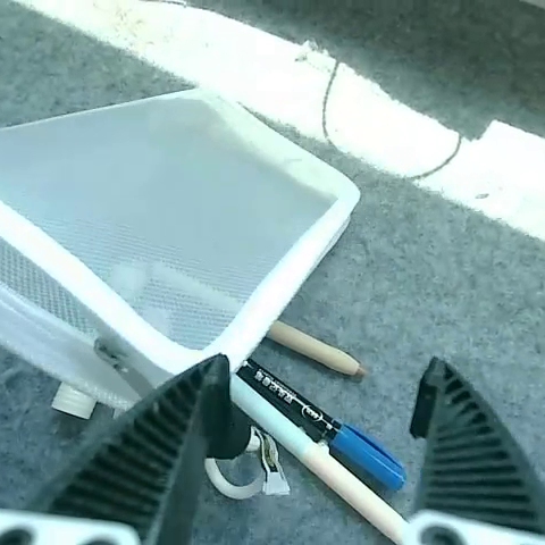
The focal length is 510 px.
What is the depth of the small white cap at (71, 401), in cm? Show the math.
Physical size ≈ 2.0 cm
Edges: (55, 393), (92, 412)
Apparent size = √((92 - 55)² + (412 - 393)²) = 42 px
Distance = focal length × physical size / apparent size = 510 × 2.0 / 42 = 24.3 cm
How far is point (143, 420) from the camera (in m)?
0.097
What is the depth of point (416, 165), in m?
0.330
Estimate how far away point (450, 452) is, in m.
0.093
